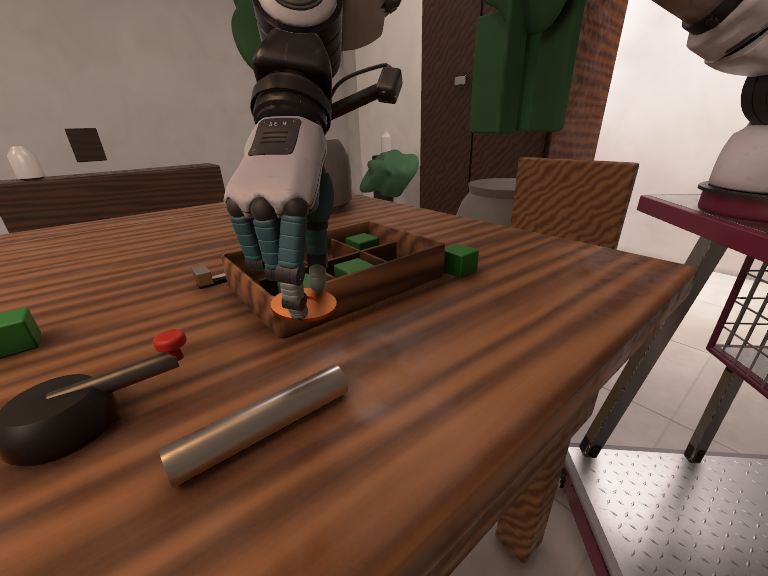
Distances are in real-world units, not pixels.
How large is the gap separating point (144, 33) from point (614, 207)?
455.3 centimetres

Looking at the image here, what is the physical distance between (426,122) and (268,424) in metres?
2.423

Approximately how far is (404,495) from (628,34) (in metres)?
3.339

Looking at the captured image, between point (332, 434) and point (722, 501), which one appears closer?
point (332, 434)

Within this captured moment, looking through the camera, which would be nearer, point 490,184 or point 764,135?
point 764,135

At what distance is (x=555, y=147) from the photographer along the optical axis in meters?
1.821

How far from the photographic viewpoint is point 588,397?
35.7 cm

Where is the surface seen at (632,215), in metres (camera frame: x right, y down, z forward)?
(1.939, -0.566, 2.687)

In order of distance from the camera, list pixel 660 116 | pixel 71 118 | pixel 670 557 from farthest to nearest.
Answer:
pixel 71 118, pixel 660 116, pixel 670 557

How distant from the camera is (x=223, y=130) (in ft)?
13.671

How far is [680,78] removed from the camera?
7.407 feet

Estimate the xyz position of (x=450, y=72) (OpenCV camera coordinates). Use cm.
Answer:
(40.0, -129.6, 207.1)

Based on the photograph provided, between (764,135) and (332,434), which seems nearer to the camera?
(332,434)

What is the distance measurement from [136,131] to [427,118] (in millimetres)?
3267

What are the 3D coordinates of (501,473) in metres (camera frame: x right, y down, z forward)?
(0.089, 0.140, 0.260)

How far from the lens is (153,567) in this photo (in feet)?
0.638

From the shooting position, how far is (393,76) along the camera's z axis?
11.90 inches

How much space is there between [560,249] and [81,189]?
3.546 m

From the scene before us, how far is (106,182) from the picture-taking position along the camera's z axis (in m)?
2.842

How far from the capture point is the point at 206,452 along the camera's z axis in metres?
0.238

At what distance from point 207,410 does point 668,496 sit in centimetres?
109.8

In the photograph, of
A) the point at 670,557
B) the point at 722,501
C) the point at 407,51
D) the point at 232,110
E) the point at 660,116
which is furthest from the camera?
the point at 232,110

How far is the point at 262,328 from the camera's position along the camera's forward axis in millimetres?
424
